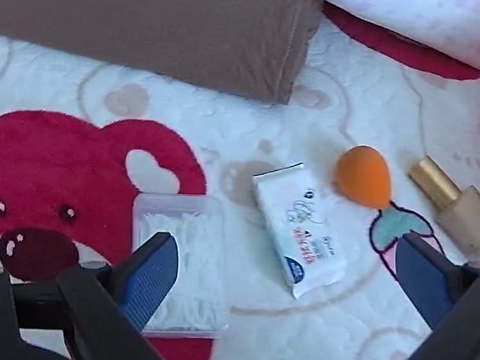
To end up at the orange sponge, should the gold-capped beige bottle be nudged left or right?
Left

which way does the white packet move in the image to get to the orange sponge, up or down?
Up

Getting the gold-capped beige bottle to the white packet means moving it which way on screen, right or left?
Left

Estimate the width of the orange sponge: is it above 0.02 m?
Yes

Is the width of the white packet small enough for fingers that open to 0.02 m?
No

